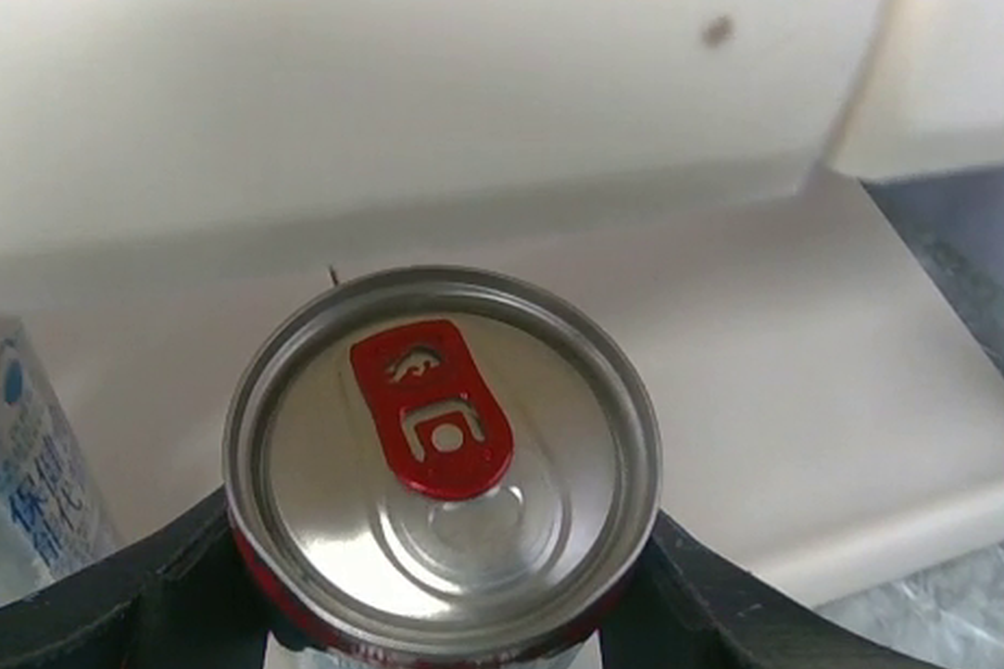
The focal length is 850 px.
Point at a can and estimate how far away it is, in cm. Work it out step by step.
Position in the image: (444, 437)
Endpoints: (266, 593), (655, 430)
Apparent size = √((655 - 266)² + (593 - 430)²) = 422 px
True size ≈ 5.0 cm
Depth = focal length · true size / apparent size = 850 · 5.0 / 422 = 10.1 cm
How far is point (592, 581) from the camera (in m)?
0.096
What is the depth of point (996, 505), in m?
0.282
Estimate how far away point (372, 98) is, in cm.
4.8
